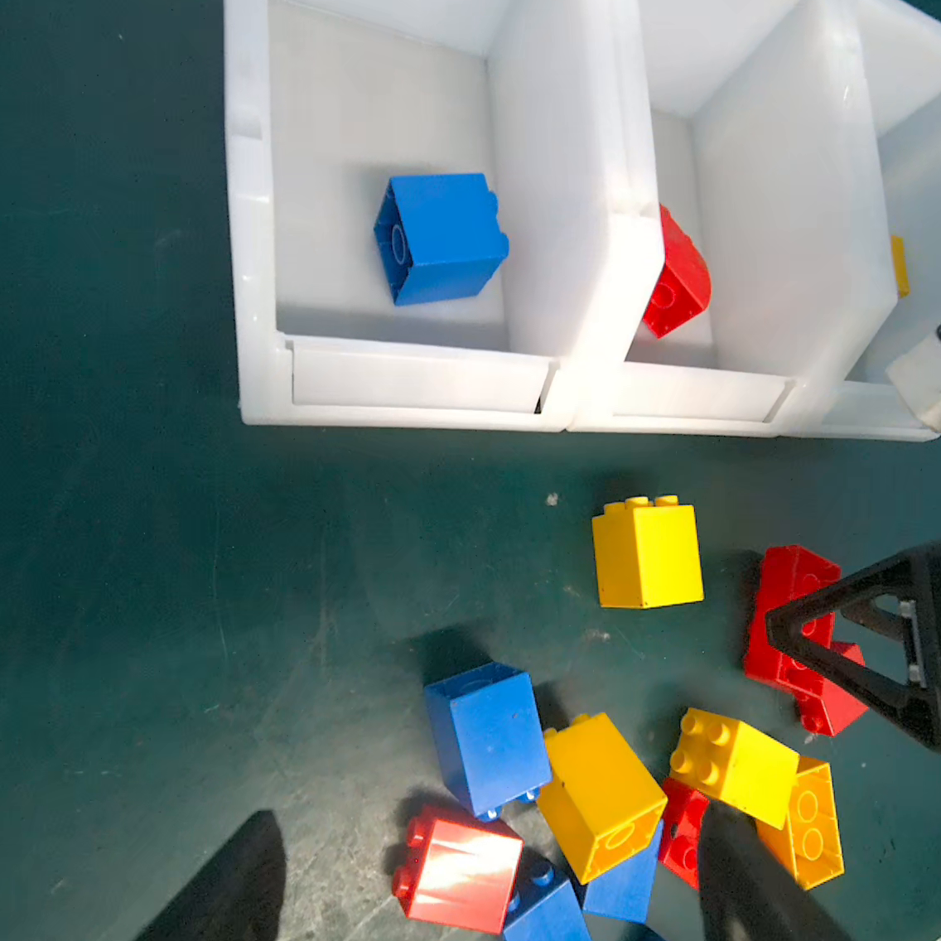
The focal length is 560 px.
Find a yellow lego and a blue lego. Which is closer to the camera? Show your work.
Yellow lego: at (644, 537), depth: about 22.8 cm
Blue lego: at (441, 240), depth: about 20.6 cm
Depths: 20.6 < 22.8
Closer to the camera: blue lego
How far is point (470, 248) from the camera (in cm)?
21.0
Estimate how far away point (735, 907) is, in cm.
7.6
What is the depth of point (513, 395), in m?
0.20
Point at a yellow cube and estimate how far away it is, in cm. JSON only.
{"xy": [805, 844], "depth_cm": 25.7}
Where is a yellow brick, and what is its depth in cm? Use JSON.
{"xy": [727, 761], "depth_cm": 23.5}
